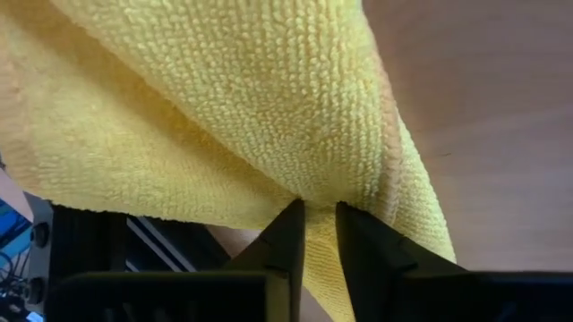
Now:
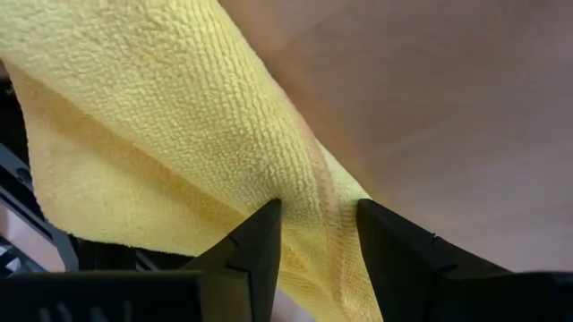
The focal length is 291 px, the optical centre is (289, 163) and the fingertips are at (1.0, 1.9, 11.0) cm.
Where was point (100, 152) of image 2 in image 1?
[88, 76]
